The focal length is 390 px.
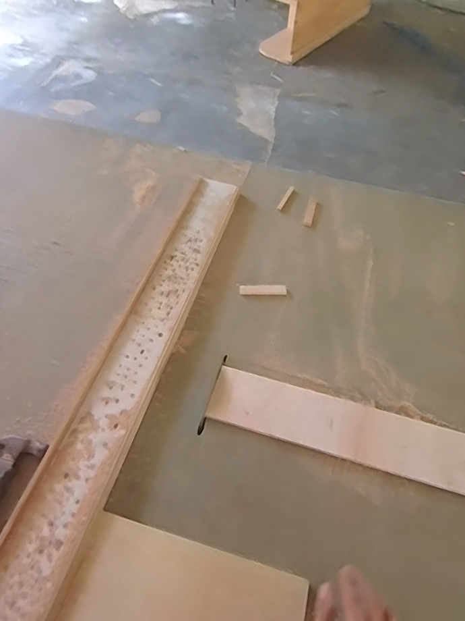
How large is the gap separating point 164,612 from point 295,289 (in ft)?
1.922

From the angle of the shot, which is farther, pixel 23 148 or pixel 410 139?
pixel 410 139

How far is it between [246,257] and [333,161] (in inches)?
60.47

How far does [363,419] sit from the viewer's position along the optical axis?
671 millimetres

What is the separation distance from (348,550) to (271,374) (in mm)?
294

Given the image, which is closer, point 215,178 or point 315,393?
point 315,393

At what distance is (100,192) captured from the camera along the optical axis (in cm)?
97.8

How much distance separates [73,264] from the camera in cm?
84.9

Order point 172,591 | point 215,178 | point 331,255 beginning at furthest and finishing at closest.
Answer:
point 215,178, point 331,255, point 172,591

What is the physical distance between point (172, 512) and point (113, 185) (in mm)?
763

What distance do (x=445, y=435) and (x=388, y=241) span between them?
44.9 cm

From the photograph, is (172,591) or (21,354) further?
(21,354)

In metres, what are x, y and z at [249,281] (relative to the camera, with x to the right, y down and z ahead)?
(0.035, -0.061, 0.839)

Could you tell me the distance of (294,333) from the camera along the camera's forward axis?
2.549 ft

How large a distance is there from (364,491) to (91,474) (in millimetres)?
422

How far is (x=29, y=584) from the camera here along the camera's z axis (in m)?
0.519

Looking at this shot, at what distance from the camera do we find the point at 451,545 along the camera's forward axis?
593 millimetres

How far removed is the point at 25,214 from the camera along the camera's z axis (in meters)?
0.926

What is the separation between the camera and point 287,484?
623 mm

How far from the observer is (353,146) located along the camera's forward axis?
2227 mm

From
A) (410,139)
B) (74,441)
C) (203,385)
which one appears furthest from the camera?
(410,139)

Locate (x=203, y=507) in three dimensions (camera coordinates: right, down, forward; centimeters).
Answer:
(-4.5, 30.5, 60.7)

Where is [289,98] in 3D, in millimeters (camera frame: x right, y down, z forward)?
(366, -1358, 2518)
